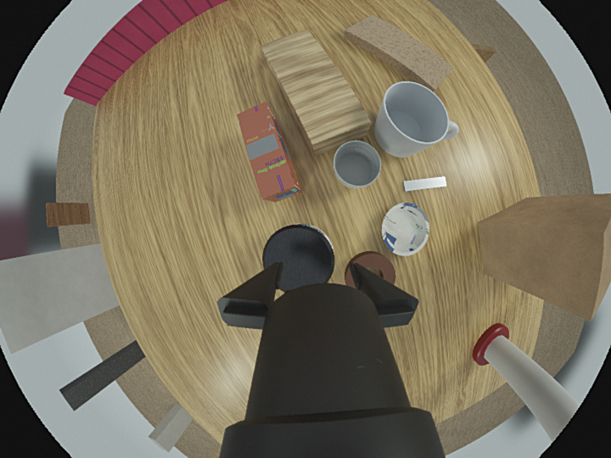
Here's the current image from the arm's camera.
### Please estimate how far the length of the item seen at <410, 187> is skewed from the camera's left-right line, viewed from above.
approx. 10 deg

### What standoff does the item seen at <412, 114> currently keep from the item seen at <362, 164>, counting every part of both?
approx. 0.023 meters

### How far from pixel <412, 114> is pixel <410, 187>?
approx. 0.103 meters

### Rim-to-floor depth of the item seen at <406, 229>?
approx. 0.011 meters

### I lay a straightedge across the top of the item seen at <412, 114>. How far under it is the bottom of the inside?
approx. 0.064 meters

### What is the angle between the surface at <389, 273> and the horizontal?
approx. 0 deg

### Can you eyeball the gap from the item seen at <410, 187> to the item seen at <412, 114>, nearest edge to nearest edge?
approx. 0.032 meters

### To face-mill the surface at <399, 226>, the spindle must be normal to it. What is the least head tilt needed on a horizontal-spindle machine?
approx. 90 deg

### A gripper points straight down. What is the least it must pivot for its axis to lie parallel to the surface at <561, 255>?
approx. 0 deg

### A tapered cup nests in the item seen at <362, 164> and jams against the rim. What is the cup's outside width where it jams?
approx. 0.050 meters

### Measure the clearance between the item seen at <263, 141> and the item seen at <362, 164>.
approx. 0.044 meters

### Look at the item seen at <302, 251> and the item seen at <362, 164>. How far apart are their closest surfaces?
approx. 0.059 meters

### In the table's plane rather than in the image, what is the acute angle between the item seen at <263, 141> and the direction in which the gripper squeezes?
approx. 70 deg

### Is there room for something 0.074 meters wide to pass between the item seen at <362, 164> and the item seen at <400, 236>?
no

